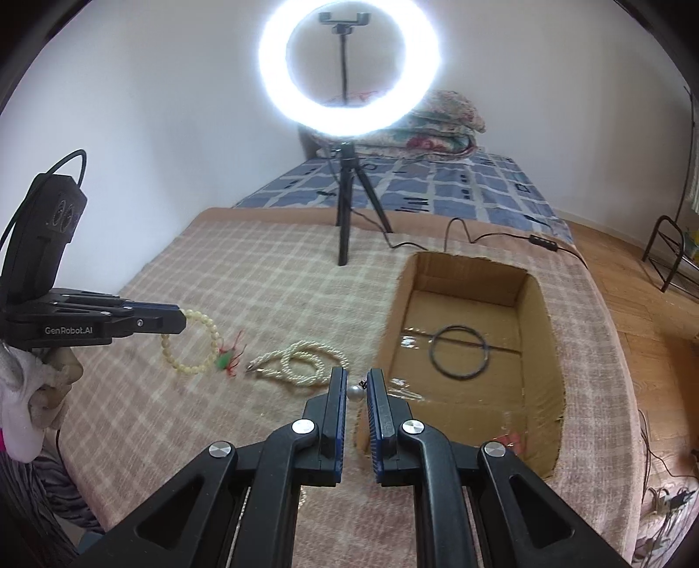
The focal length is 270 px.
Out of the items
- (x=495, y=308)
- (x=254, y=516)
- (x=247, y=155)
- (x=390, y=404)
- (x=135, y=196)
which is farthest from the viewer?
(x=247, y=155)

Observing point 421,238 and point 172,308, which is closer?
point 172,308

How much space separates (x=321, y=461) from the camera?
0.217 feet

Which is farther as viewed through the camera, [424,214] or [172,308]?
[424,214]

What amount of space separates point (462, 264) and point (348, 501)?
301 mm

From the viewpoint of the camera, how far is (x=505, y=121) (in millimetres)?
1060

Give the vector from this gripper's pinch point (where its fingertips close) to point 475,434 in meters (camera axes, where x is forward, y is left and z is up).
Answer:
(0.085, -0.116, -0.088)

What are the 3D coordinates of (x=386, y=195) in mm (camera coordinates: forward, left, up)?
(705, -97, 303)

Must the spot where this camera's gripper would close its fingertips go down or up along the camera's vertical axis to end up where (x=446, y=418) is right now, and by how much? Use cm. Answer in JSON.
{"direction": "down", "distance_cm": 7.5}

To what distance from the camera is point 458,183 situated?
0.772 m

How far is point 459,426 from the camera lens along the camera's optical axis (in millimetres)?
224

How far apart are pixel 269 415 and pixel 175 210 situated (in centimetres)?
62.7

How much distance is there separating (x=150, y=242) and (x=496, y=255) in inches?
30.61

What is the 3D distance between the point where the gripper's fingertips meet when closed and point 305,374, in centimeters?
17.6

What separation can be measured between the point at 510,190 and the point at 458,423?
2.799ft

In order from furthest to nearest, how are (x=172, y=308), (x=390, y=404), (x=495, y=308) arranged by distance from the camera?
1. (x=495, y=308)
2. (x=172, y=308)
3. (x=390, y=404)

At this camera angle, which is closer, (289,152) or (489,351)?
(489,351)

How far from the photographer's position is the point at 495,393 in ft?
0.805

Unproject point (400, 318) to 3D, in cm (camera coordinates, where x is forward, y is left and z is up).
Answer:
(30.4, -5.6, -1.7)

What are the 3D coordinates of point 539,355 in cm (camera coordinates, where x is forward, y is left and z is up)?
(23.3, -20.0, -5.6)

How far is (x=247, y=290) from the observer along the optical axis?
408 mm

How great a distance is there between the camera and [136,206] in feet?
1.501

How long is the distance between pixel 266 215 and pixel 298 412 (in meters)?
0.506

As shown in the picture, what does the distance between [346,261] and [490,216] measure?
0.409 m

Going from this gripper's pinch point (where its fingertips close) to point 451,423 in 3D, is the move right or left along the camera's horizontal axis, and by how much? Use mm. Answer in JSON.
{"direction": "right", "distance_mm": 95}

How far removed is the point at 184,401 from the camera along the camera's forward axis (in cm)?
26.8

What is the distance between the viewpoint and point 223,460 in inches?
2.25
